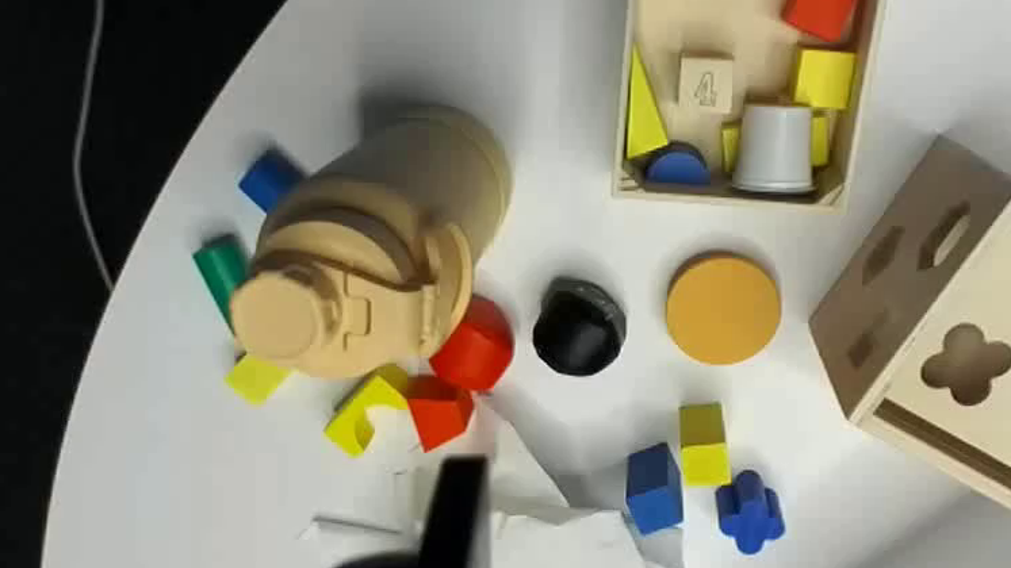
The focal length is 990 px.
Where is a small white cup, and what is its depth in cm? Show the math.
Position in the image: (772, 169)
Edges: (772, 104), (772, 192)
Size in the image = 192 - 104 = 88 px
True size ~ 4.8 cm
Depth = focal length * true size / size in the image = 990 * 4.8 / 88 = 54.0 cm
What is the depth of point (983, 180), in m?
0.519
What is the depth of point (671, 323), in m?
0.631
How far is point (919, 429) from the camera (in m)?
0.529
